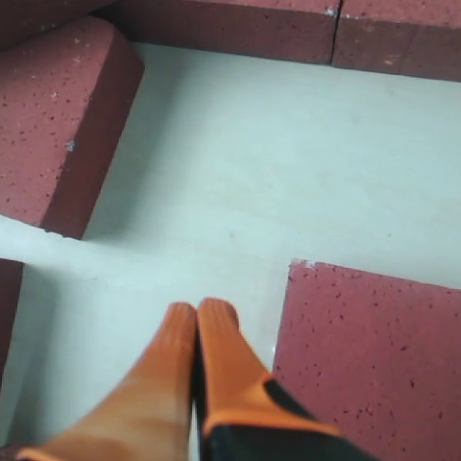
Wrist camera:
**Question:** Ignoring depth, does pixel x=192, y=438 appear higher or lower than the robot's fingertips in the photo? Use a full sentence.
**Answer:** In the photo, pixel x=192, y=438 appears lower than the robot's fingertips.

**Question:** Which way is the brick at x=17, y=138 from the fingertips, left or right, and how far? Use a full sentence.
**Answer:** To line the gripper up with the brick at x=17, y=138, it needs to move 9.6 cm to the left.

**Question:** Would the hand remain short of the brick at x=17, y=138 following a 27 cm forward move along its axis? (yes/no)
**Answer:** No.

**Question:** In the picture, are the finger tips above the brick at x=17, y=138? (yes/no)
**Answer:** No.

